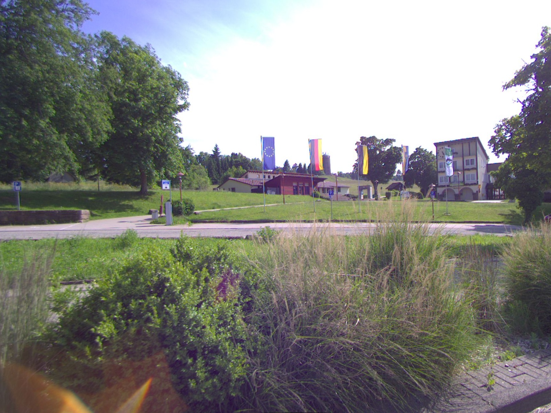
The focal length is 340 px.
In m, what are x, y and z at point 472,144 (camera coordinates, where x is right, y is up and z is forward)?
(40.79, 12.40, 67.46)

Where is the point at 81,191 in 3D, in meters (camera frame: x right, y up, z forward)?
(-18.30, 1.32, 33.48)

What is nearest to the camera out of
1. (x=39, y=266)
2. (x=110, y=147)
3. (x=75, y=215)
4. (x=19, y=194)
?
(x=39, y=266)

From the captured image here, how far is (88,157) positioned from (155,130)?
8.44 m

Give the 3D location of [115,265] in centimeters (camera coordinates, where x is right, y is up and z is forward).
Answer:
(-325, -116, 718)

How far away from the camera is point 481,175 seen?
239 feet

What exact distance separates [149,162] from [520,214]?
1499 inches

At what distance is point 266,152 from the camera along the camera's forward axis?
3279cm

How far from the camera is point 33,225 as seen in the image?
21.1 meters

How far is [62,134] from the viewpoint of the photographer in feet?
78.5

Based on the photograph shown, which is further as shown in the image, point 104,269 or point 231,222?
point 231,222

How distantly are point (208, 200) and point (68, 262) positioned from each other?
33.5 metres

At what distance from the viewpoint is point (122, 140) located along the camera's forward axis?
32.6 metres

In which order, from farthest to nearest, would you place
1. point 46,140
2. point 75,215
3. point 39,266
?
1. point 75,215
2. point 46,140
3. point 39,266

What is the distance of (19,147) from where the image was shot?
23280 mm

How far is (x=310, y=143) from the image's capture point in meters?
33.7

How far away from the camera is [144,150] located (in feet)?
107

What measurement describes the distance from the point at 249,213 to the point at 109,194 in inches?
557

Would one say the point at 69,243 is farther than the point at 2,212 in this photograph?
No

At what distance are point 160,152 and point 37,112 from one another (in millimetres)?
10731

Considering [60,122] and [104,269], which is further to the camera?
[60,122]

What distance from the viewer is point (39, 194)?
2890 centimetres

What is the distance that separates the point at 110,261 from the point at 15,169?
64.3 meters
